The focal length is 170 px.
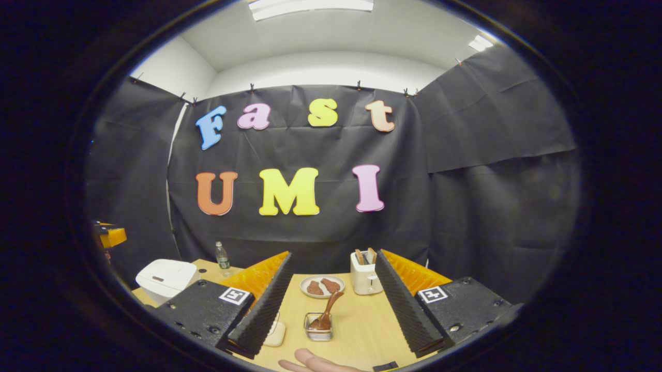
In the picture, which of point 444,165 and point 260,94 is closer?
point 444,165

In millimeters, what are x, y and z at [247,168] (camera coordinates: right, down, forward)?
(-549, -144, 962)

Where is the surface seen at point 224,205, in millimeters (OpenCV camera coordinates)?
(-696, 130, 900)

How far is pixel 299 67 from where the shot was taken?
1.31 meters

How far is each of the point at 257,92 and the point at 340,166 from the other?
38.01 inches

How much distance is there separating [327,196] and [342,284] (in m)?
0.57

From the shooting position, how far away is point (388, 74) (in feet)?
4.31

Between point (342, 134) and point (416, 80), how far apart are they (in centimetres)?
136.9

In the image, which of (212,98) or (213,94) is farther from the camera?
(213,94)

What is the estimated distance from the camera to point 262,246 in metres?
0.91

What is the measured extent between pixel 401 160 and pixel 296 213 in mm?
793

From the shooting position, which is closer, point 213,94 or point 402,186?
point 402,186

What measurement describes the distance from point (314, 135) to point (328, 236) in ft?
2.38

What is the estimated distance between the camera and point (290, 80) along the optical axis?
4.038 ft

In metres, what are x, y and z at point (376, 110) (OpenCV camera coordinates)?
(0.334, -0.668, 1.097)

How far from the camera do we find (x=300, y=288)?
606 millimetres

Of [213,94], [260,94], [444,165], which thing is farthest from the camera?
[213,94]

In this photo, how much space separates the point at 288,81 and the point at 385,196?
4.701 ft

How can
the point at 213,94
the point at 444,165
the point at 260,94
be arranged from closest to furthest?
the point at 444,165 → the point at 260,94 → the point at 213,94

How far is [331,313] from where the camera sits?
1.461 ft

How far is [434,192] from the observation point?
961mm

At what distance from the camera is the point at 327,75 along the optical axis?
128.3 centimetres

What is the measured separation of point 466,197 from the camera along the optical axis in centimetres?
70.1
